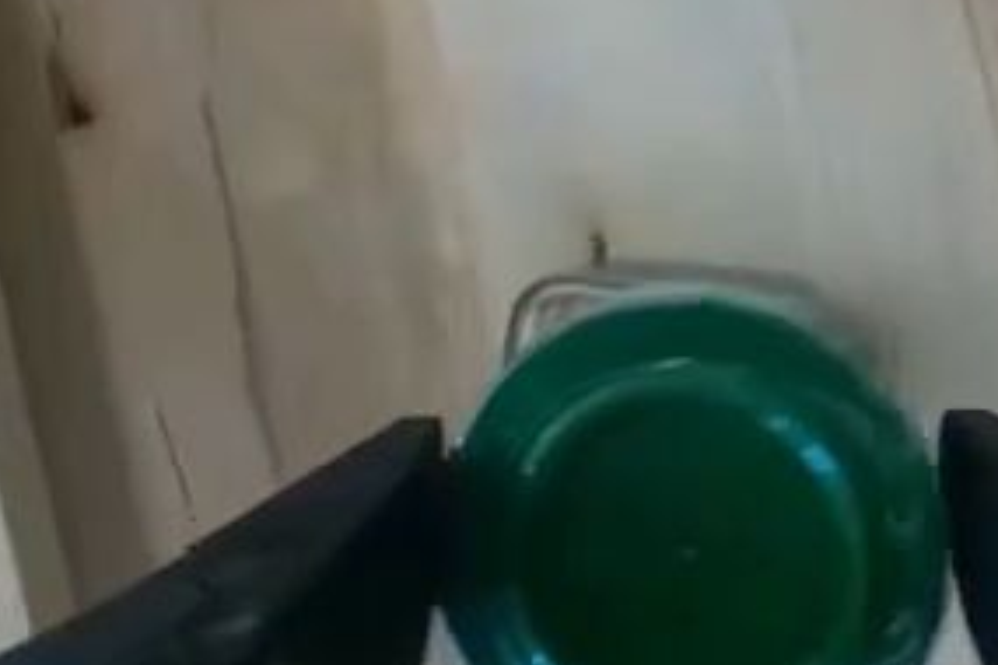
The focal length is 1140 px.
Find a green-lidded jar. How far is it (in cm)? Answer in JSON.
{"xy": [702, 533], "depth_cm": 9.1}
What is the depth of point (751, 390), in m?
0.090
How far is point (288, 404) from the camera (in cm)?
20.8
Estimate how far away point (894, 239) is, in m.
0.198
